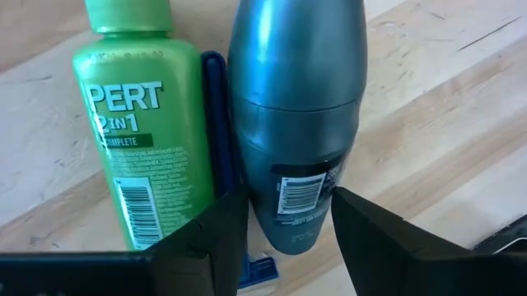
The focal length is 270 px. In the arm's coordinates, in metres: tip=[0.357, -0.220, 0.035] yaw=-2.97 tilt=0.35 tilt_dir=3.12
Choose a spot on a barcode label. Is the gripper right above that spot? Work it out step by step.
Barcode label: at (298, 193)
Going straight down, the gripper lands at: (290, 196)
Offset right in the picture ≈ -0.002 m
Offset up in the picture ≈ 0.008 m
Picture right, in the arm's axes = (cos(yaw), sin(yaw)) = (cos(-2.97), sin(-2.97)) = (-0.985, -0.171)
Picture up, in the arm's axes = (-sin(yaw), cos(yaw)) = (0.171, -0.985)
Move = offset right * picture right + offset up * picture up = -0.002 * (-0.985, -0.171) + 0.008 * (0.171, -0.985) = (0.003, -0.008) m
Goal = tip + move = (0.357, -0.220) + (0.003, -0.008) = (0.360, -0.228) m
Length of the move = sqrt(0.003^2 + (-0.008)^2) = 0.009 m
Lined up (within 0.02 m)? 0.009 < 0.02, so yes
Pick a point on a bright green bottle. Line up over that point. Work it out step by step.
Bright green bottle: at (141, 123)
Going straight down, the gripper lands at: (290, 196)
Offset right in the picture ≈ -0.050 m
Offset up in the picture ≈ 0.037 m
Picture right, in the arm's axes = (cos(yaw), sin(yaw)) = (cos(-2.97), sin(-2.97)) = (-0.985, -0.171)
Picture up, in the arm's axes = (-sin(yaw), cos(yaw)) = (0.171, -0.985)
Move = offset right * picture right + offset up * picture up = -0.050 * (-0.985, -0.171) + 0.037 * (0.171, -0.985) = (0.056, -0.028) m
Goal = tip + move = (0.357, -0.220) + (0.056, -0.028) = (0.413, -0.248) m
Length of the move = sqrt(0.056^2 + (-0.028)^2) = 0.063 m
Already lined up (within 0.02 m)? 0.063 >= 0.02, so no
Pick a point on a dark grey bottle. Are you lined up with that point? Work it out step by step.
Dark grey bottle: at (294, 123)
Going straight down, the gripper lands at: (290, 196)
Offset right in the picture ≈ -0.006 m
Offset up in the picture ≈ 0.037 m
Picture right, in the arm's axes = (cos(yaw), sin(yaw)) = (cos(-2.97), sin(-2.97)) = (-0.985, -0.171)
Picture up, in the arm's axes = (-sin(yaw), cos(yaw)) = (0.171, -0.985)
Move = offset right * picture right + offset up * picture up = -0.006 * (-0.985, -0.171) + 0.037 * (0.171, -0.985) = (0.012, -0.035) m
Goal = tip + move = (0.357, -0.220) + (0.012, -0.035) = (0.369, -0.255) m
Length of the move = sqrt(0.012^2 + (-0.035)^2) = 0.037 m
Lined up (within 0.02 m)? 0.037 >= 0.02, so no
